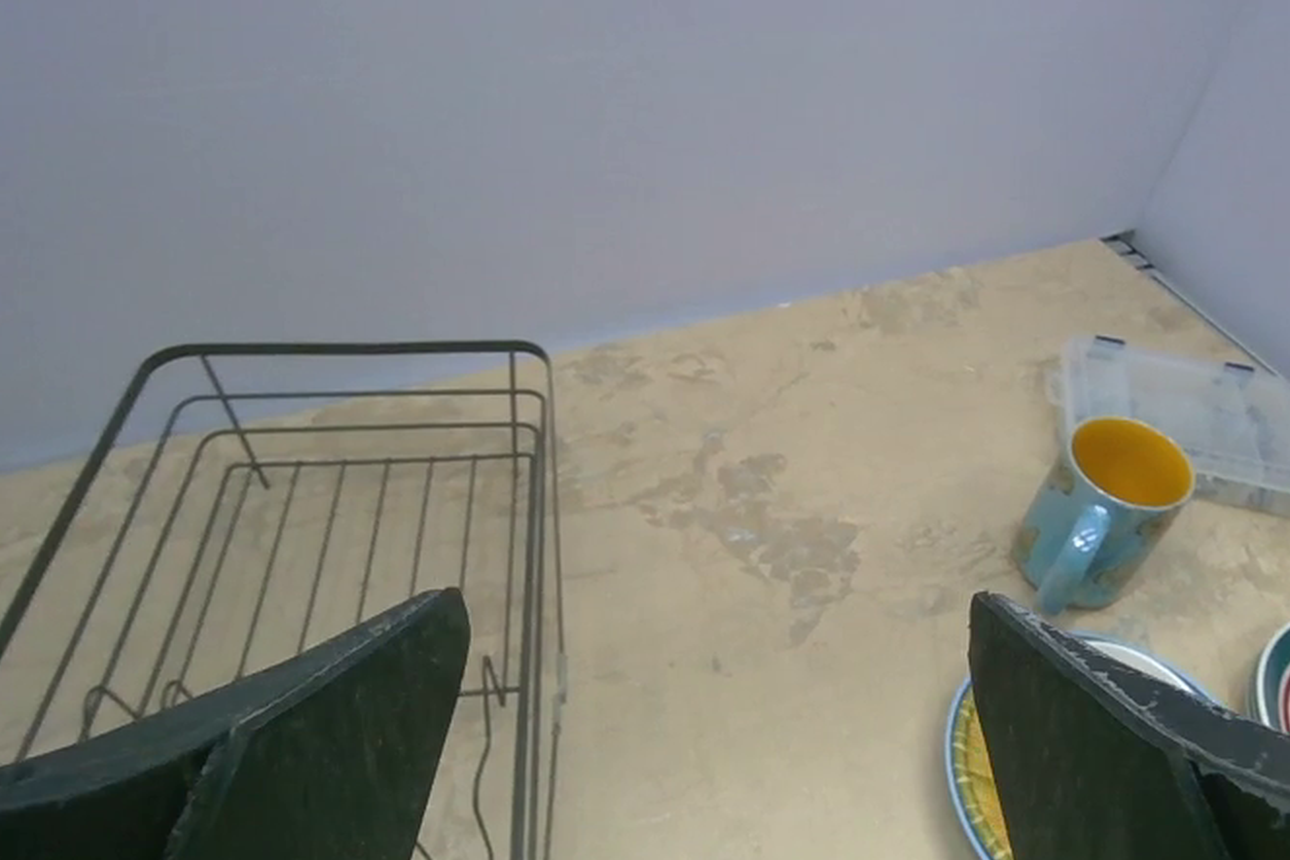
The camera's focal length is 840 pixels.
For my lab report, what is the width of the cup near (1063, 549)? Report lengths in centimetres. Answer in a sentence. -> The cup near (1063, 549) is approximately 8.0 cm in width.
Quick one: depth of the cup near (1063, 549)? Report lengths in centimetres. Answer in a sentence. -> The range from the camera to the cup near (1063, 549) is 52.5 cm.
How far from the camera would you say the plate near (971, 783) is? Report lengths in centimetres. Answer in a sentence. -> The plate near (971, 783) sits 48.3 cm from the camera.
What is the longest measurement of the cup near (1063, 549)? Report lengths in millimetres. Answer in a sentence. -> Measured along its longest side, the cup near (1063, 549) is about 141 mm.
